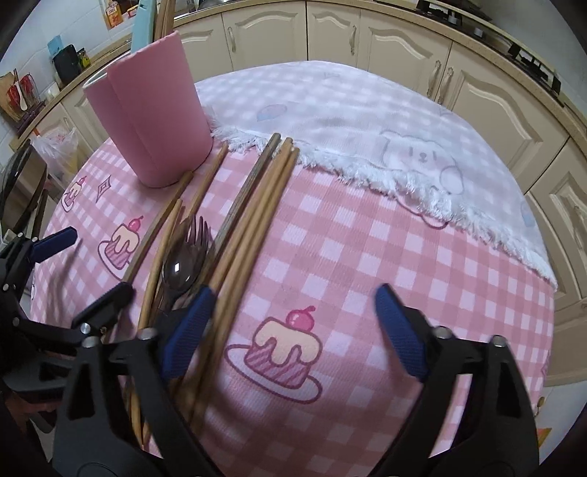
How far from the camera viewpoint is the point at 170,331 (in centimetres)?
7.2

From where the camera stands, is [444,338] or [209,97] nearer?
[444,338]

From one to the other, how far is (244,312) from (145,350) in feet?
0.209

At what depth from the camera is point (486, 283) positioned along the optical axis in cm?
11.1

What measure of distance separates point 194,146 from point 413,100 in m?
0.238

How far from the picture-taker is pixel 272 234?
0.139 m

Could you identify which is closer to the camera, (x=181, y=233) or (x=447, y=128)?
(x=181, y=233)

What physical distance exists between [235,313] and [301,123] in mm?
161

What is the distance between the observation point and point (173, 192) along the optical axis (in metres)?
0.158

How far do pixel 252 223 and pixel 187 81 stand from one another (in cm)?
11.5

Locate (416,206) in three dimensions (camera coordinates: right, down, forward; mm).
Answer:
(84, -14, 142)

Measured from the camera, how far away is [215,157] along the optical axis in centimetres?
17.5

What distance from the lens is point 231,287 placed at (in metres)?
0.119

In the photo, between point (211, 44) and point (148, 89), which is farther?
point (211, 44)

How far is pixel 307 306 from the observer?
4.60 inches

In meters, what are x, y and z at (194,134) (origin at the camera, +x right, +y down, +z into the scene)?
(-0.078, -0.071, 0.153)

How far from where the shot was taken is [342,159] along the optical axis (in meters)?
0.161

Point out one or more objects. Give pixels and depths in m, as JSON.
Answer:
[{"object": "spork", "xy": [187, 260], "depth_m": 0.124}, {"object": "pink cup", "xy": [154, 121], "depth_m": 0.117}, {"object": "chopsticks", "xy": [249, 219], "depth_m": 0.140}, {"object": "white fringed cloth", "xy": [367, 121], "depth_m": 0.186}]
